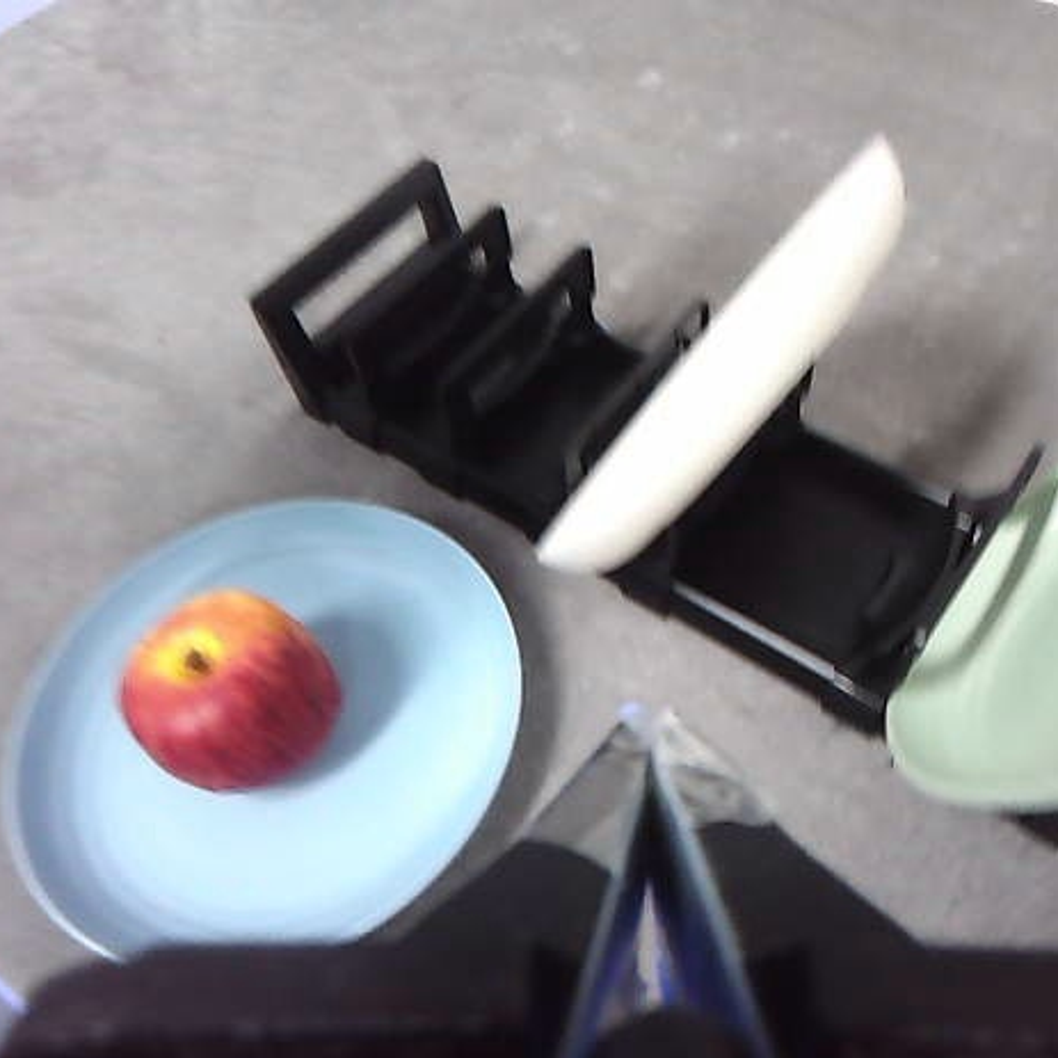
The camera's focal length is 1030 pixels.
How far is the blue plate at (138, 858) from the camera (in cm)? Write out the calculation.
Real size ≈ 19.6 cm
Opposite edges: (11, 743), (519, 705)
Size in pixels = √((519 − 11)² + (743 − 705)²) = 509 px
Depth = focal length × real size / size in pixels = 1030 × 19.6 / 509 = 39.7 cm
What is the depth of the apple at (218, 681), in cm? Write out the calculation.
Real size ≈ 7.3 cm
Opposite edges: (160, 624), (301, 764)
Size in pixels = √((301 − 160)² + (764 − 624)²) = 199 px
Depth = focal length × real size / size in pixels = 1030 × 7.3 / 199 = 37.8 cm
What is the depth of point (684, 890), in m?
0.097
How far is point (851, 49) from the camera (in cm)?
66.1
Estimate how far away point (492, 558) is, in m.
0.471
